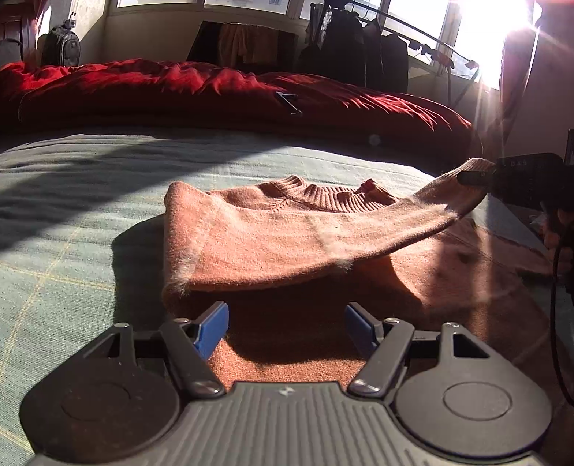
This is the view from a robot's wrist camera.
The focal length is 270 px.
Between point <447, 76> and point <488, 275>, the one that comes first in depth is point <488, 275>.
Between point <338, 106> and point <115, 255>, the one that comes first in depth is point <115, 255>.
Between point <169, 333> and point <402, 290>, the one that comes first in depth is point <169, 333>.
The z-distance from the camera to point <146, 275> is 0.214 metres.
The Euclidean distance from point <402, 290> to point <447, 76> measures 2.685 metres.
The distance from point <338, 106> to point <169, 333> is 0.701 metres.
